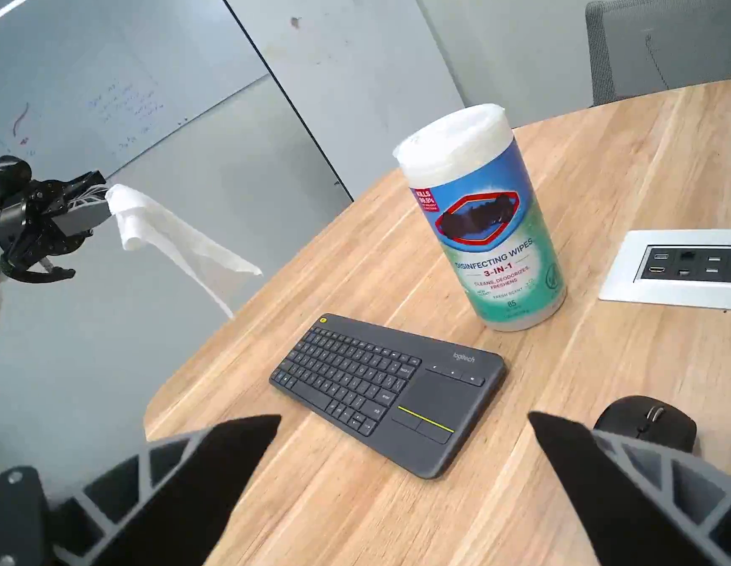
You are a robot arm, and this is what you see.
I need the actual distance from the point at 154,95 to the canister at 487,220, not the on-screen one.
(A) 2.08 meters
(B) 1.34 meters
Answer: (A)
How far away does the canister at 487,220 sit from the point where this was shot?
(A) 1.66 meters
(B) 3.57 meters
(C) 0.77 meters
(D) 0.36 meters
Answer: (D)
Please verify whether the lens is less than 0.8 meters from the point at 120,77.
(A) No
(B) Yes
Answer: (A)
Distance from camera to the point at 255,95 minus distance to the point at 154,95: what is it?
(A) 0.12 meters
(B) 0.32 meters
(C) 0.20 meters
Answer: (B)
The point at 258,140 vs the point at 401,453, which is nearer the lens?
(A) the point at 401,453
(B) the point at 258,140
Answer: (A)
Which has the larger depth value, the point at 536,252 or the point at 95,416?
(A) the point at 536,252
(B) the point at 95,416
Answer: (B)
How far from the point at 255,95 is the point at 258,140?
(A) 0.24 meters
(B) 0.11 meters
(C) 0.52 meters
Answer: (A)
